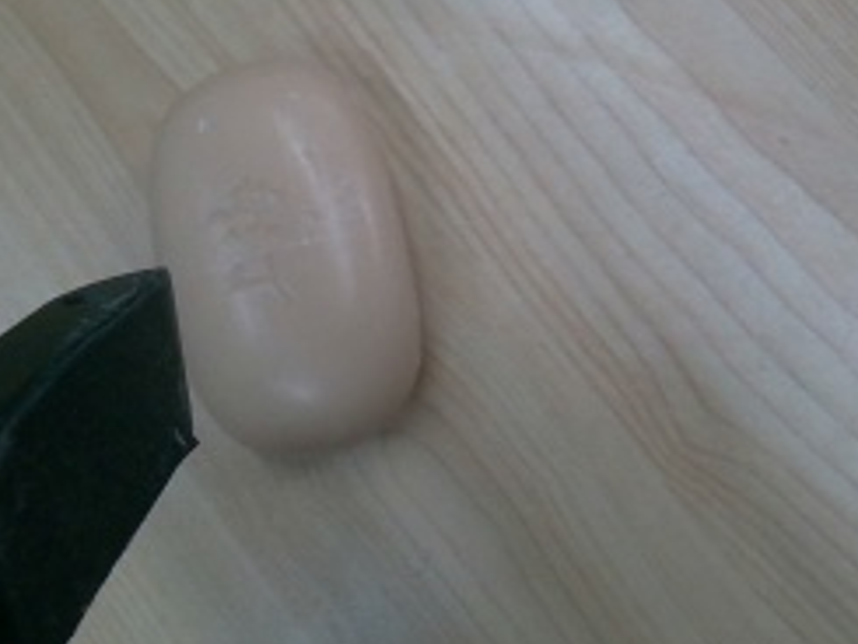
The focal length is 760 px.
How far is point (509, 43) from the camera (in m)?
0.188
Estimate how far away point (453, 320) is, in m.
0.184
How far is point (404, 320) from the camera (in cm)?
17.0
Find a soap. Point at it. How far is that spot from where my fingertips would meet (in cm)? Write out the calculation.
Where the fingertips would meet: at (569, 331), depth ≈ 11.2 cm
Soap: at (281, 243), depth ≈ 16.6 cm
Forward = object depth - fingertip depth = 16.6 - 11.2 = 5.4 cm
Right of the fingertips ≈ -5.8 cm
Down from the fingertips ≈ -1.5 cm
Straight-line distance = √(forward² + right² + down²) = √(5.4² + (-5.8)² + (-1.5)²) = 8.1 cm
